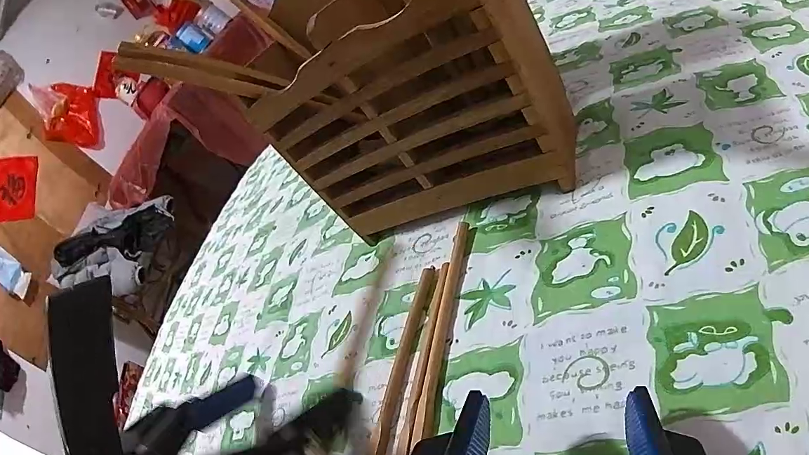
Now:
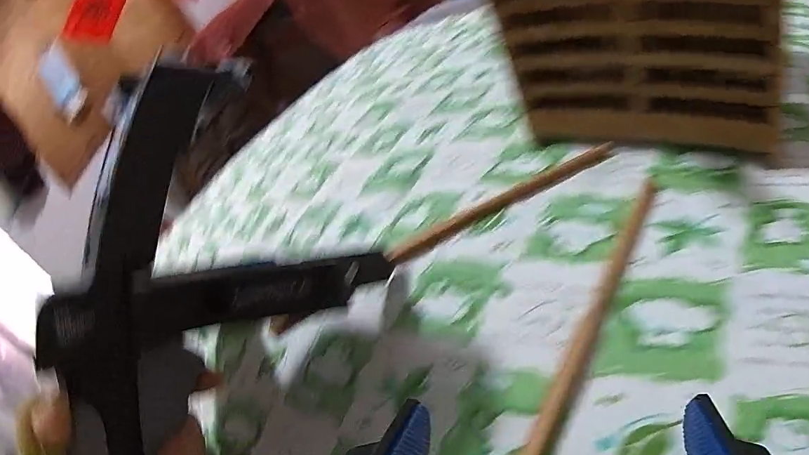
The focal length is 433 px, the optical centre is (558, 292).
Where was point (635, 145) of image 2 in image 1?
[444, 216]
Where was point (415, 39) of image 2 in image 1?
hidden
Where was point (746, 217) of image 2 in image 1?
[539, 261]
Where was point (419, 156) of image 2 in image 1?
[291, 278]
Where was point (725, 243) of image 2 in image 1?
[519, 298]
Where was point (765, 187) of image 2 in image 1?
[558, 218]
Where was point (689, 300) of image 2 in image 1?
[487, 370]
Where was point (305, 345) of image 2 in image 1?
out of view
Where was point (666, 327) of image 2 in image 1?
hidden
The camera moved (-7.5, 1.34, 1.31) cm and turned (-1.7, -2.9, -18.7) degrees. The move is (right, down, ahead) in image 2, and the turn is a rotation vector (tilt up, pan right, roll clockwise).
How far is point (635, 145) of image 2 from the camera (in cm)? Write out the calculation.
Same point in image 1: (444, 216)
Lens distortion: small
Without the rotation = (444, 216) rotated by (1.7, 2.9, 18.7) degrees = (498, 175)
Disparity in x = 498 - 635 = -137 px
Pixels from centre = 498 - 558 = -60 px
Depth = (focal length · move right - pixels from centre · move ahead) / disparity = (433 · (-7.5) - (-60) · 1.31) / (-137) = (-3247.5 - (-78.6)) / (-137) = -3168.9 / (-137) = 23.1 cm
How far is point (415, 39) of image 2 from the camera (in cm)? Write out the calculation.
Same point in image 1: hidden, so can't triangulate
Estimated depth ≈ 50.6 cm
